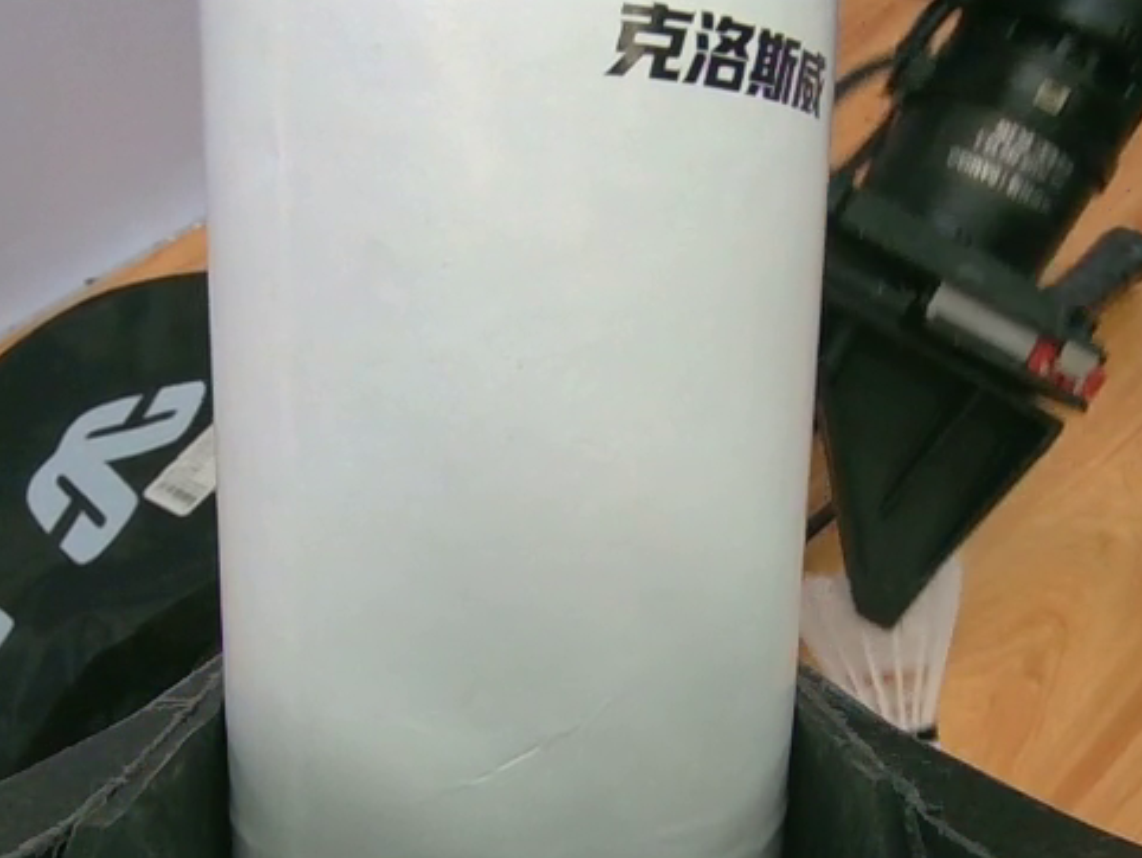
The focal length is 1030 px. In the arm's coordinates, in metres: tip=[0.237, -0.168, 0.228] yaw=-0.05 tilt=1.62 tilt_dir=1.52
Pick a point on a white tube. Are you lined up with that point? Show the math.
White tube: at (520, 439)
Spot straight below the gripper: (513, 663)
Offset right in the picture ≈ 0.011 m
Offset up in the picture ≈ -0.024 m, ignoring height (the point only appears above the landing spot because of the viewpoint)
Picture right, in the arm's axes = (cos(yaw), sin(yaw)) = (cos(-0.05), sin(-0.05)) = (0.999, -0.050)
Picture up, in the arm's axes = (-sin(yaw), cos(yaw)) = (0.050, 0.999)
Move = offset right × picture right + offset up × picture up = 0.011 × (0.999, -0.050) + (-0.024) × (0.050, 0.999) = (0.010, -0.025) m
New position = tip + move = (0.237, -0.168) + (0.010, -0.025) = (0.247, -0.193) m
Distance to move = √(0.010² + (-0.025)²) = 0.027 m
Lined up (within 0.02 m)? 0.027 ≥ 0.02, so no
